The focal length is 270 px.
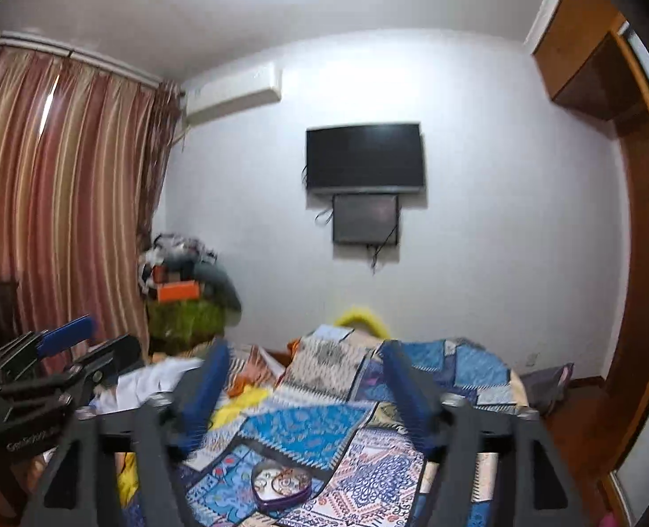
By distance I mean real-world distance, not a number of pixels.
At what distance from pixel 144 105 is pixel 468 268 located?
2810 millimetres

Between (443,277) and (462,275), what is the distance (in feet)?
0.415

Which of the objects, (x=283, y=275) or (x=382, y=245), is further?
(x=283, y=275)

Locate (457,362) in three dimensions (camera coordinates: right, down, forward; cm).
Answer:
(47.7, 34.1, 85.1)

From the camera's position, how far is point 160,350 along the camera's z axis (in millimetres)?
1646

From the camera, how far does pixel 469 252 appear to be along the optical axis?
1495 mm

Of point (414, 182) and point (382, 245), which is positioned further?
point (382, 245)

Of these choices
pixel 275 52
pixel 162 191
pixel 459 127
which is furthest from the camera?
pixel 162 191

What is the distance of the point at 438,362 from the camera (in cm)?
88.9

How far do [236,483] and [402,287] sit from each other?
4.756 ft

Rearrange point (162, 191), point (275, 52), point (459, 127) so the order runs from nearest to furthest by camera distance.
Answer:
1. point (459, 127)
2. point (275, 52)
3. point (162, 191)

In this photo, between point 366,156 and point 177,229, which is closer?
point 366,156

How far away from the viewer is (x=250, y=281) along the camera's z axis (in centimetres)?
191.8

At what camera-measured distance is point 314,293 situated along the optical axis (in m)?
1.792

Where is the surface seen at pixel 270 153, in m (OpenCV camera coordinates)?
(-0.366, -0.781, 1.811)

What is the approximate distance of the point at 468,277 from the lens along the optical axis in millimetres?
1507

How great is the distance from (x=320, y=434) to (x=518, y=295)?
1.545 meters

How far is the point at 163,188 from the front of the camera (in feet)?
6.924

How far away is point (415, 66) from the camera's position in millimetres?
1466

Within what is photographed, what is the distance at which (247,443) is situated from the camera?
447mm

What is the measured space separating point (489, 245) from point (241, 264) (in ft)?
5.503

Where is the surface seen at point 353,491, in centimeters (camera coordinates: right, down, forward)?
(5.2, 34.0, 30.7)

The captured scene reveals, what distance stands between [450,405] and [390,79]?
78.40 inches
